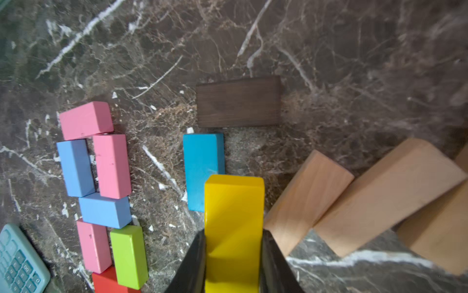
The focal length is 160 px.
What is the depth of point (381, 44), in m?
0.094
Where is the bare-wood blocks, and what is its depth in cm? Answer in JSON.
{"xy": [387, 195], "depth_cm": 9.1}
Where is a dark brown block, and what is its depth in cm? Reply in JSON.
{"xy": [238, 101], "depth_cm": 11.2}
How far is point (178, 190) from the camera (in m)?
0.158
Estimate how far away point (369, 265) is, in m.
0.111
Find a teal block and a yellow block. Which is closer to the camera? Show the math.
Teal block: at (203, 162), depth ≈ 12.7 cm
Yellow block: at (233, 210), depth ≈ 8.0 cm
Comparison: 8.0 < 12.7
Closer to the camera: yellow block
